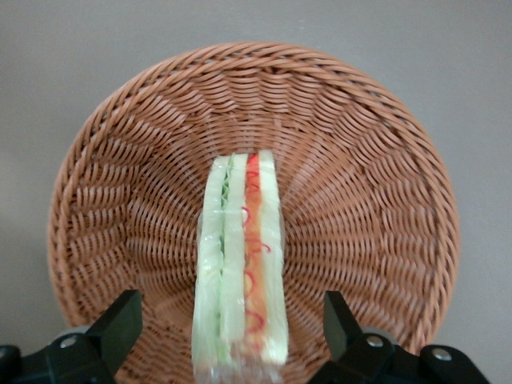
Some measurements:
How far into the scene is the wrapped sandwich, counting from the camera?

15.2 cm

